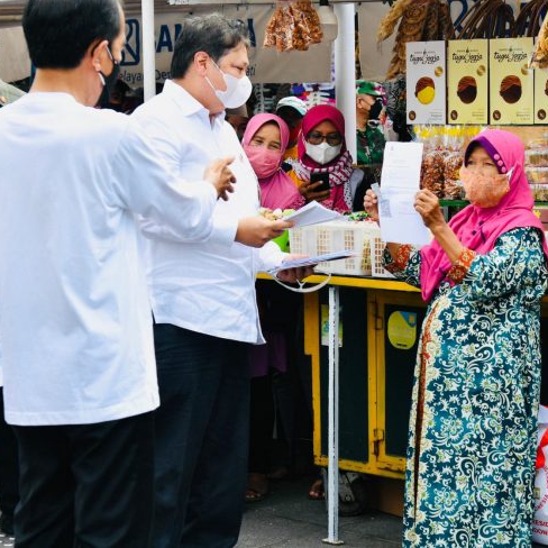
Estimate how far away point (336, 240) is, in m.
5.457
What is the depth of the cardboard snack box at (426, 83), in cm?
603.9
